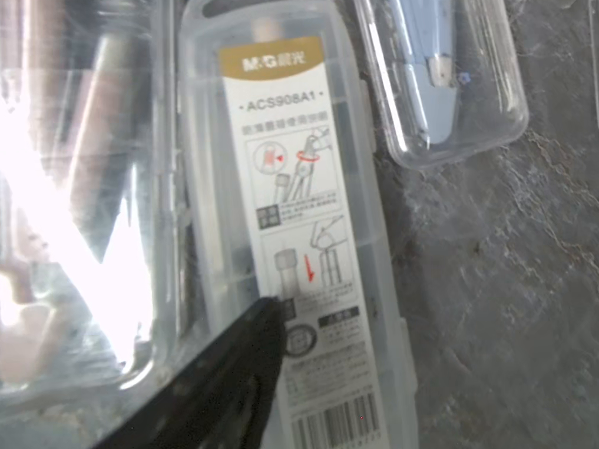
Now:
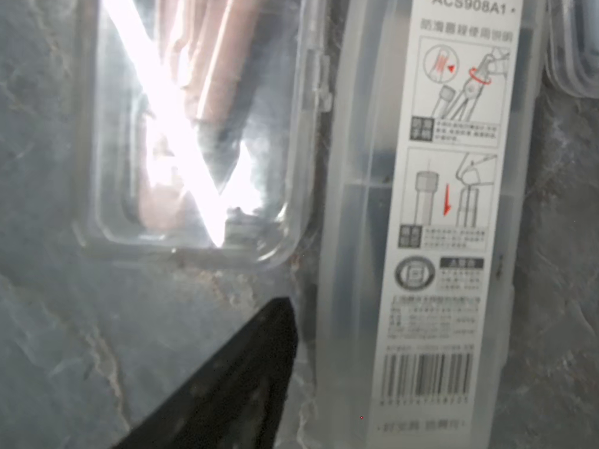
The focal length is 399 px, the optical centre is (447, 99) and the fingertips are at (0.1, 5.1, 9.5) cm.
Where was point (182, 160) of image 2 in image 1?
[38, 305]
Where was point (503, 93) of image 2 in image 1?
[332, 162]
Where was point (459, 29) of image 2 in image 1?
[278, 124]
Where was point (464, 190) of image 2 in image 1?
[322, 254]
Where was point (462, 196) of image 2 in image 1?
[322, 260]
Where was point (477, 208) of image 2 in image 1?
[339, 265]
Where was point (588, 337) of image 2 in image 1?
[466, 378]
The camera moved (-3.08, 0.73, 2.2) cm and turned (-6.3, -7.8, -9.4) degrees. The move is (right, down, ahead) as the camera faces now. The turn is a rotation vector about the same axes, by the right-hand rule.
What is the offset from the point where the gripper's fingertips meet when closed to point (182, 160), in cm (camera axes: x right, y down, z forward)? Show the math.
Match in image 1: (38, 305)
Lens distortion: small
Corrected for the turn = (38, 305) rotated by (6.3, 7.8, 9.4) degrees = (129, 179)
Disparity in x = 129 - 182 = -53 px
Pixels from centre = 129 - 447 = -318 px
Depth = (focal length * move right - pixels from centre * move ahead) / disparity = (399 * (-3.08) - (-318) * 2.2) / (-53) = (-1228.92 - (-699.6)) / (-53) = -529.32 / (-53) = 10.0 cm
Right of the camera = (x - centre x) * depth / focal length = (182 - 447) * 10.0 / 399 = -6.6 cm
Down from the camera = (y - centre y) * depth / focal length = (160 - 99) * 10.0 / 399 = 1.5 cm
Offset = (right, down, depth) - fingertips = (-6.6, 1.5, 10.0) - (0.1, 5.1, 9.5) = (-6.7, -3.6, 0.5) cm
Is that point where the fingertips would close? no
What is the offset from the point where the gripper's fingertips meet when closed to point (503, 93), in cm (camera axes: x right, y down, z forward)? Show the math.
Match in image 1: (332, 162)
Lens distortion: small
Corrected for the turn = (332, 162) rotated by (6.3, 7.8, 9.4) degrees = (385, 102)
Disparity in x = 385 - 503 = -118 px
Pixels from centre = 385 - 447 = -62 px
Depth = (focal length * move right - pixels from centre * move ahead) / disparity = (399 * (-3.08) - (-62) * 2.2) / (-118) = (-1228.92 - (-136.4)) / (-118) = -1092.52 / (-118) = 9.3 cm
Right of the camera = (x - centre x) * depth / focal length = (503 - 447) * 9.3 / 399 = 1.3 cm
Down from the camera = (y - centre y) * depth / focal length = (93 - 99) * 9.3 / 399 = -0.1 cm
Offset = (right, down, depth) - fingertips = (1.3, -0.1, 9.3) - (0.1, 5.1, 9.5) = (1.2, -5.2, -0.2) cm
Is that point where the fingertips would close? no
